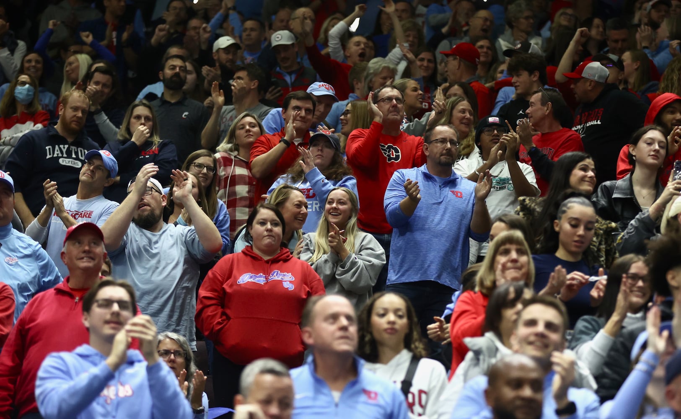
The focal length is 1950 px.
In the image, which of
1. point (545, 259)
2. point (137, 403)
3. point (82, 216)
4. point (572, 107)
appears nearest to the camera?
point (137, 403)

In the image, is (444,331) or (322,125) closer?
(444,331)

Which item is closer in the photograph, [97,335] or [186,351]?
[97,335]

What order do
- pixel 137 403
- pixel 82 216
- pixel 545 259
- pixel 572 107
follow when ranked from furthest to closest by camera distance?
1. pixel 572 107
2. pixel 82 216
3. pixel 545 259
4. pixel 137 403

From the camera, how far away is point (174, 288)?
1270 cm

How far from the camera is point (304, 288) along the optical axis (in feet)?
38.4

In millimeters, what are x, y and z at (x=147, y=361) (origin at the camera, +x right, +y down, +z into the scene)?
(-843, 663, 8516)

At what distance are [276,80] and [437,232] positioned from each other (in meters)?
6.59

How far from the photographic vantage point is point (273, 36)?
64.5ft

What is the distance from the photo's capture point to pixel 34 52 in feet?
68.8

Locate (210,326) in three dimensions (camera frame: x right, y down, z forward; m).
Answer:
(-0.77, 0.69, 11.58)

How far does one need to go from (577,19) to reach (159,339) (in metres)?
9.87

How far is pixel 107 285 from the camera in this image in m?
9.00

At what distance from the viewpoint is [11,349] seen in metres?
9.86

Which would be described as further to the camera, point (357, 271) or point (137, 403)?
point (357, 271)

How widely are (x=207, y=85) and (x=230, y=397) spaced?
856 centimetres

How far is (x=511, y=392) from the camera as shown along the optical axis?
7621mm

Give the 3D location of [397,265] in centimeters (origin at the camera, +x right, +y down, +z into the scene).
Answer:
(38, 38, 1315)

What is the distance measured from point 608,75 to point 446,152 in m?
3.26

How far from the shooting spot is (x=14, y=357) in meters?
9.86

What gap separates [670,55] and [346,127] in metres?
4.02

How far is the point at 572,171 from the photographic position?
476 inches

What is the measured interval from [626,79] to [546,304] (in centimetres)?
968
